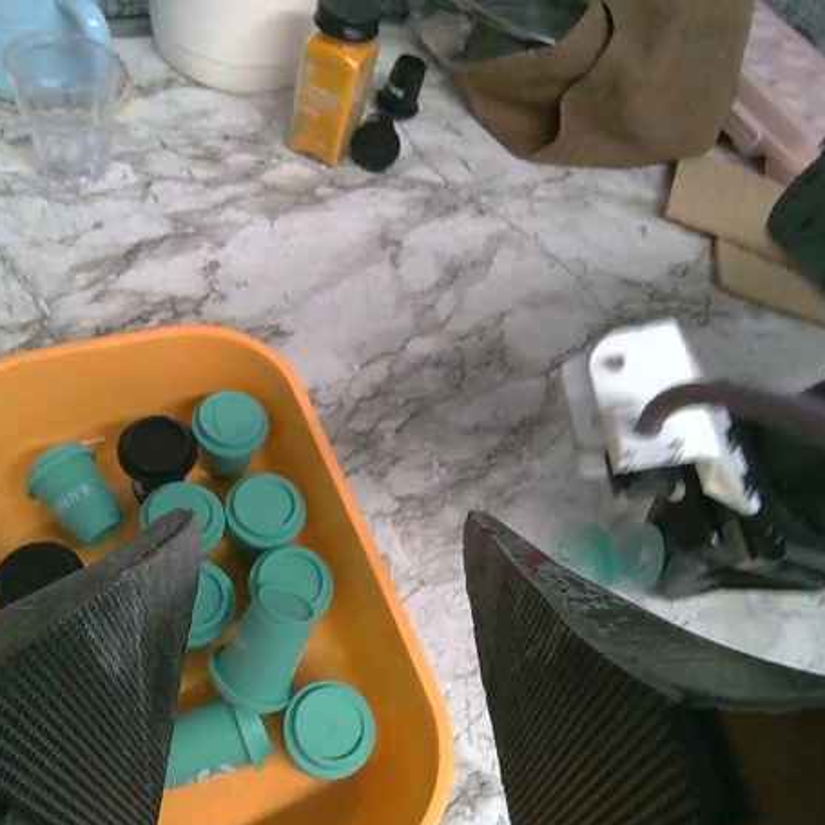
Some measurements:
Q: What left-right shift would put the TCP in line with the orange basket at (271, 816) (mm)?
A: left 21 mm
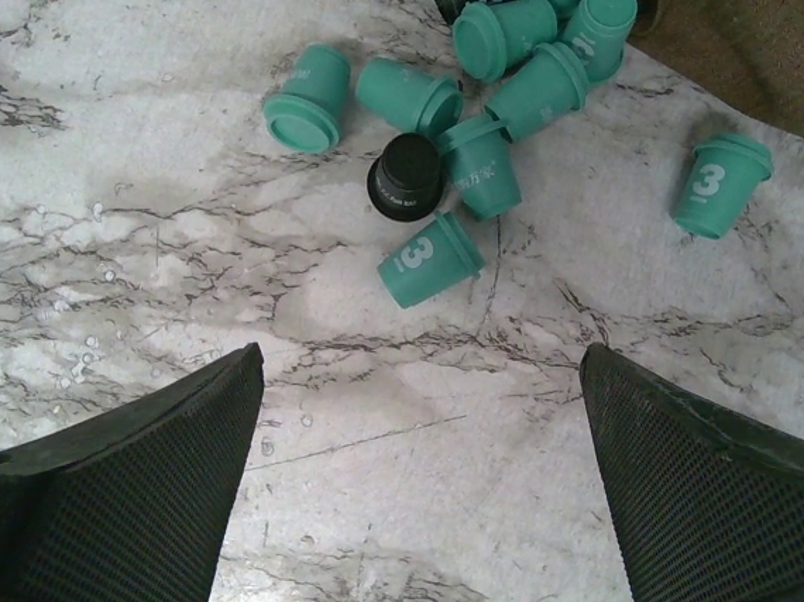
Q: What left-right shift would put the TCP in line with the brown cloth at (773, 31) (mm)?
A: right 147 mm
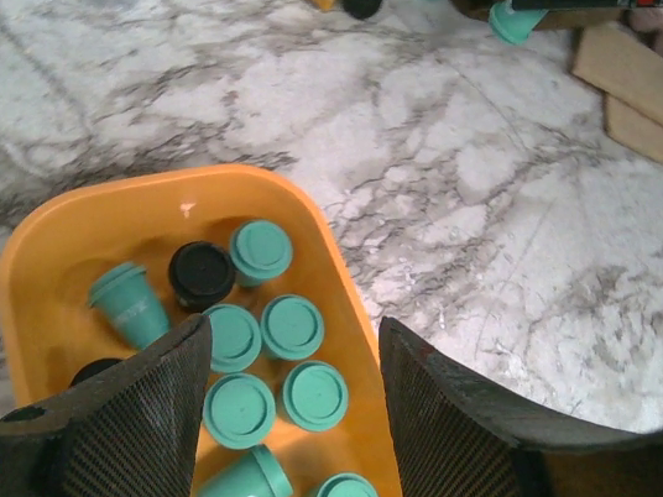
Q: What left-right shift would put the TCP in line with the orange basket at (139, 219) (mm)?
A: left 81 mm
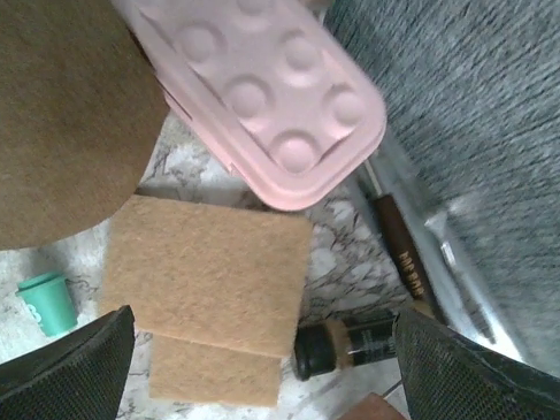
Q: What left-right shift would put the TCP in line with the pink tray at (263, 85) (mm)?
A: right 1 mm
